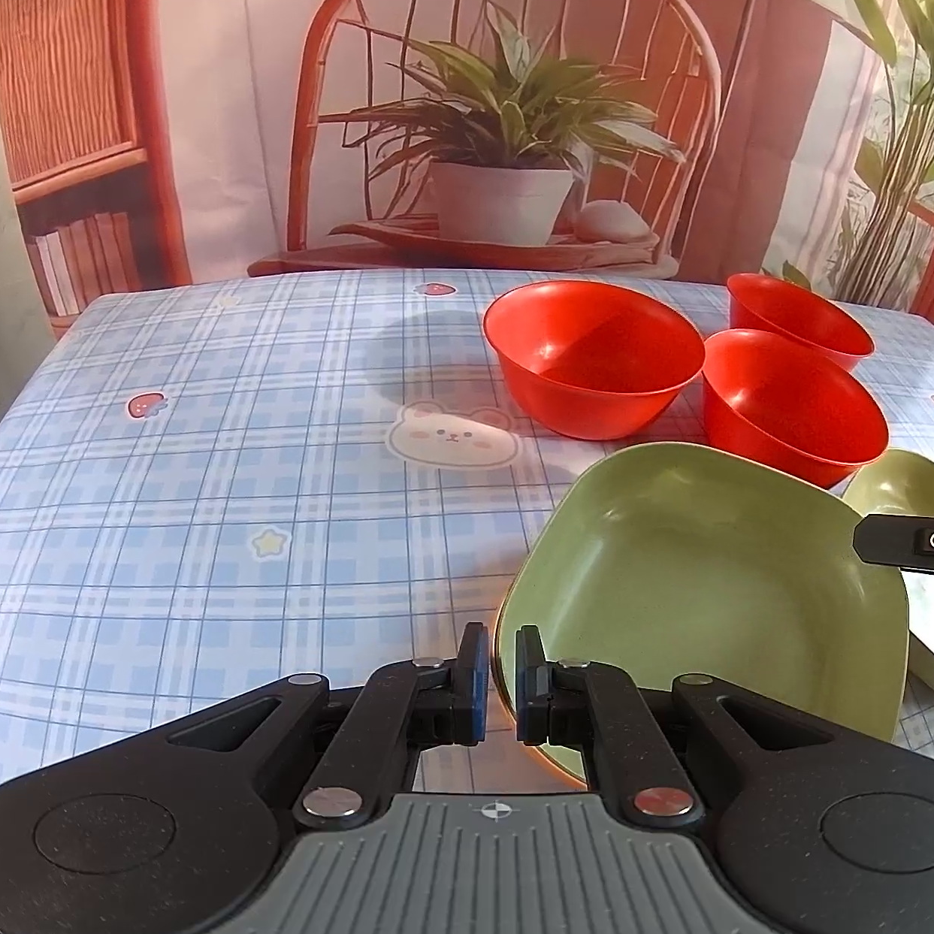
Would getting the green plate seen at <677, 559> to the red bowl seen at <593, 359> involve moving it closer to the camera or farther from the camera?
Farther.
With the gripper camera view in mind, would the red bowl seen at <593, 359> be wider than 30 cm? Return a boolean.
False
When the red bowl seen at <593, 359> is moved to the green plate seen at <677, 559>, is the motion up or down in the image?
Down.
